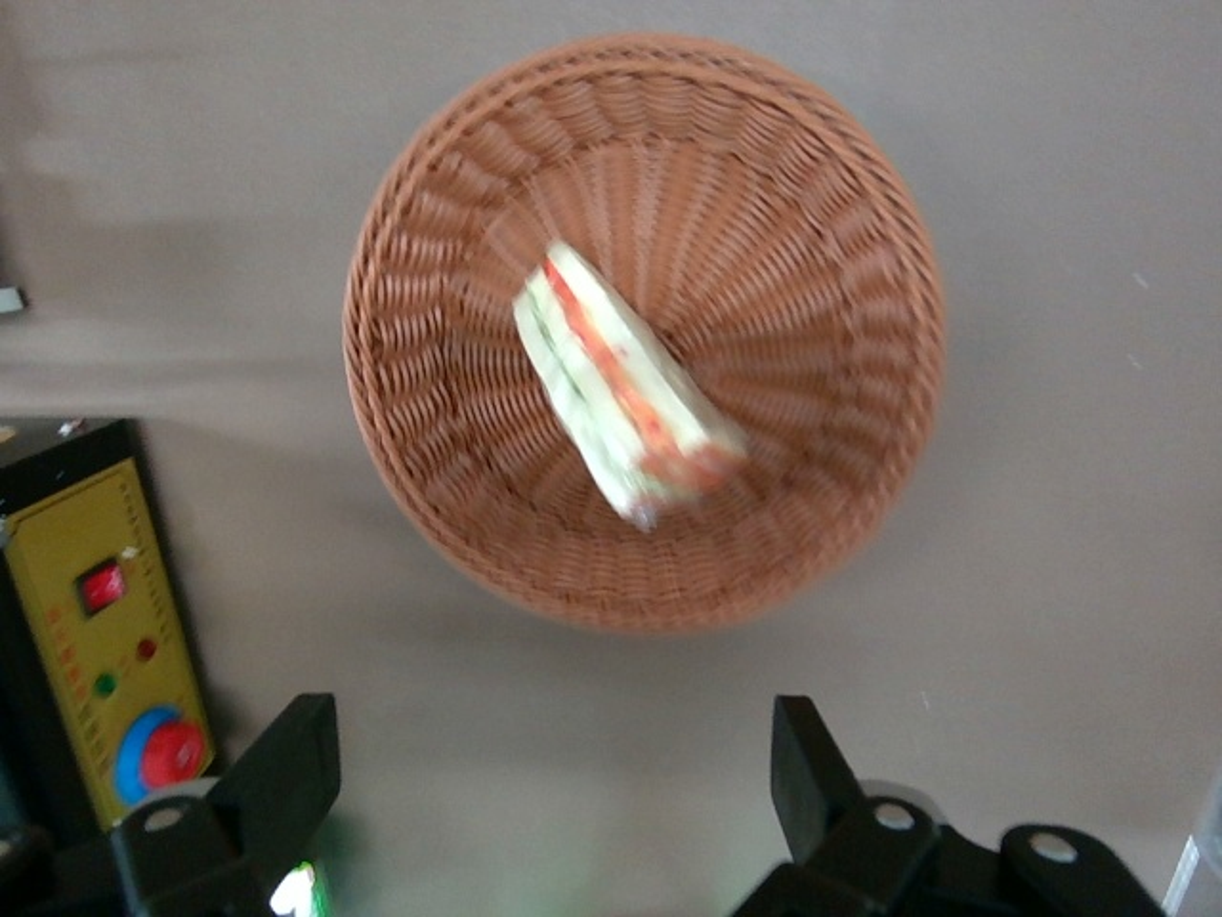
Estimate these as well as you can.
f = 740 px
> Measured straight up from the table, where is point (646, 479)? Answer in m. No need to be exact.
0.13m
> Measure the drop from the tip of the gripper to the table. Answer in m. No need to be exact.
0.28m
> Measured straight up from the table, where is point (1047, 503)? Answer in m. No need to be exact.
0.00m
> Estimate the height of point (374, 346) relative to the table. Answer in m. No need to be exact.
0.05m
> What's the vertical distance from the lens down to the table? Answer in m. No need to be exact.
0.41m
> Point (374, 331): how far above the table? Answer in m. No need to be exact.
0.05m
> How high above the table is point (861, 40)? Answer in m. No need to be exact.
0.00m
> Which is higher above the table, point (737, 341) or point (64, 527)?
point (64, 527)
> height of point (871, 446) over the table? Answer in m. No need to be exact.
0.04m
